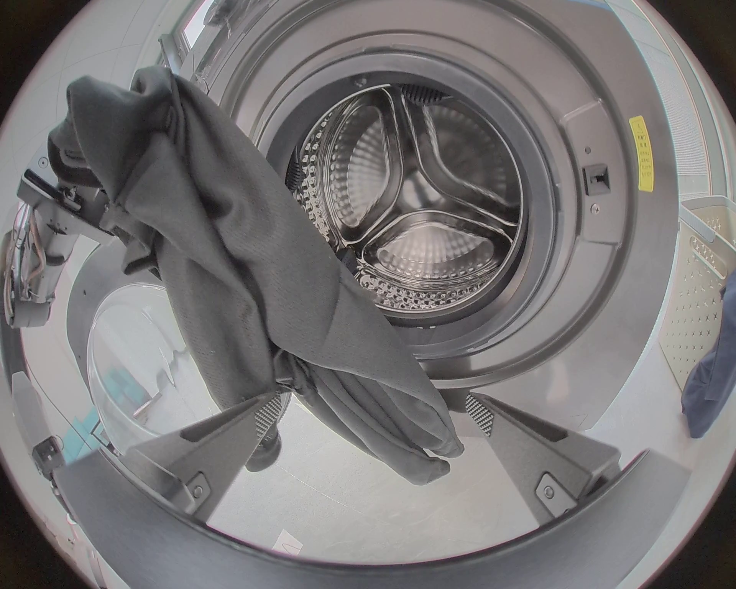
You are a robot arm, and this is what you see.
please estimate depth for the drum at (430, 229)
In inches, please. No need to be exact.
17
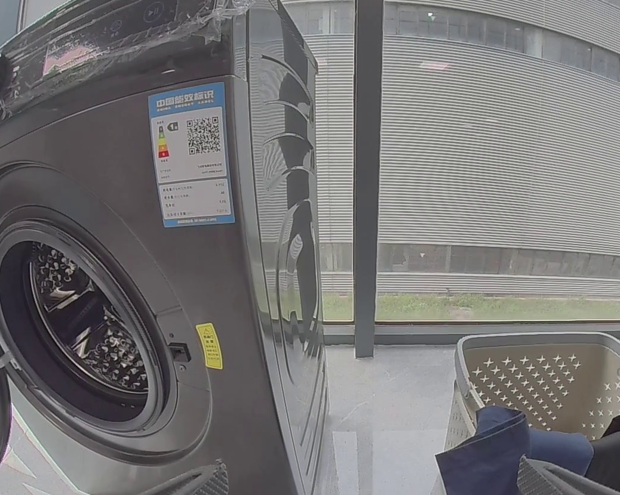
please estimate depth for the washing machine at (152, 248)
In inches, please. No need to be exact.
11
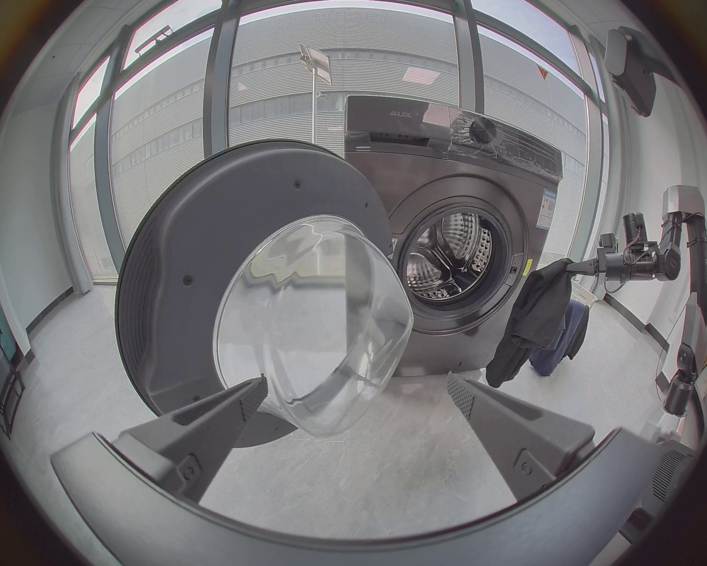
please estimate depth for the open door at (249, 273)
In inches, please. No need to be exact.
6
